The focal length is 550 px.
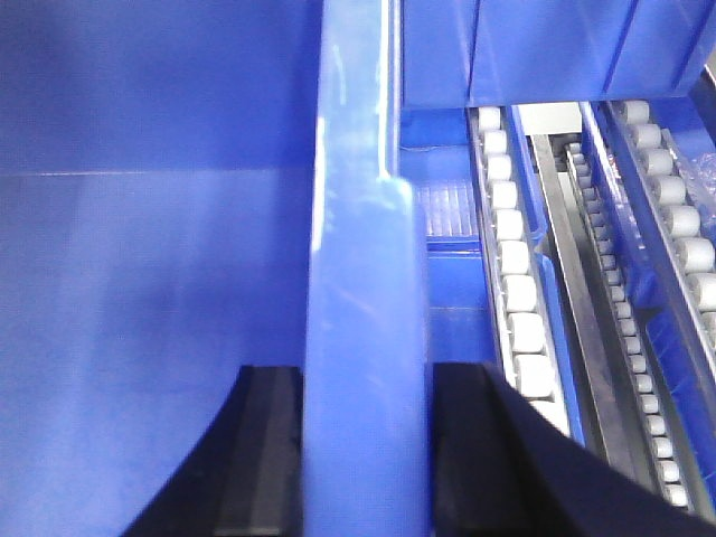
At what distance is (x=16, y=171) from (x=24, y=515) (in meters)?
0.187

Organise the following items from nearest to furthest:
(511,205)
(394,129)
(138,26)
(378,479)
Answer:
(378,479)
(394,129)
(138,26)
(511,205)

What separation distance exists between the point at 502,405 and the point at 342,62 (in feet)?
0.271

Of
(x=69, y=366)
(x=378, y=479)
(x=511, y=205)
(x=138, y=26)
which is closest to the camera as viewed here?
(x=378, y=479)

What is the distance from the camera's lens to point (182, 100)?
10.44 inches

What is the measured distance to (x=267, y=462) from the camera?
0.082 meters

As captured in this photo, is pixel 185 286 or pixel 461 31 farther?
pixel 461 31

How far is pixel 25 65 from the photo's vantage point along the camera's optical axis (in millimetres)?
250

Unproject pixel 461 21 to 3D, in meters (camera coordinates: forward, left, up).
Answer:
(0.502, -0.099, 0.207)

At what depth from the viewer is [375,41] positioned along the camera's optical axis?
13.0cm

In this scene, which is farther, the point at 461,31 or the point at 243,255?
the point at 461,31

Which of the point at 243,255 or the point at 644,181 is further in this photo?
the point at 644,181

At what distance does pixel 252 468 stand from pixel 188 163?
0.252 m

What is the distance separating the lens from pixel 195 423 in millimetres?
266

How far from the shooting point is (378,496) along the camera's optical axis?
0.091 metres

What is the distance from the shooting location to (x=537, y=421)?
0.291ft

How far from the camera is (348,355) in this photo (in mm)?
97

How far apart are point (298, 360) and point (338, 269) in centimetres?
19.6

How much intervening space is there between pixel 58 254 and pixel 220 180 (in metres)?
0.096

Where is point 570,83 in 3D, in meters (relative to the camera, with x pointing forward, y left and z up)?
(0.545, -0.214, 0.164)

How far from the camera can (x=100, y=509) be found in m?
0.251

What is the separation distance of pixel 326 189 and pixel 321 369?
0.036 metres

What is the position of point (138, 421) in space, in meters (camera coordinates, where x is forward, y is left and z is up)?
(0.266, 0.102, -0.082)
